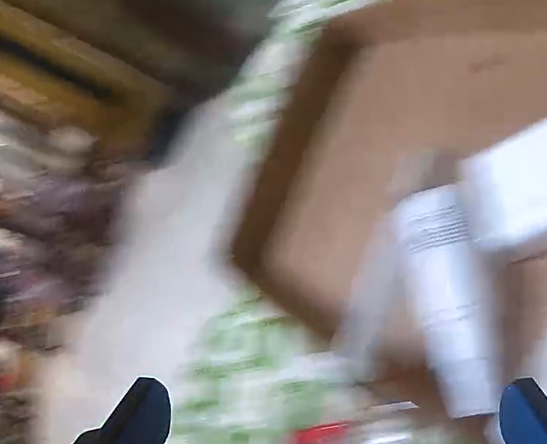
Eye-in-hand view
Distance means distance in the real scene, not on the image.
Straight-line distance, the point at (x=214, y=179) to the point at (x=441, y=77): 6 feet.
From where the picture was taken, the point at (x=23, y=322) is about 10 feet away.
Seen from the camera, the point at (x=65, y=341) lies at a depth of 11 feet.
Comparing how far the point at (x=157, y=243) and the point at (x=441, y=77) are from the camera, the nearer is the point at (x=441, y=77).
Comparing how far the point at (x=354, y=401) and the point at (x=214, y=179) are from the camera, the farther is the point at (x=214, y=179).
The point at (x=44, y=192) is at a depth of 10 feet.
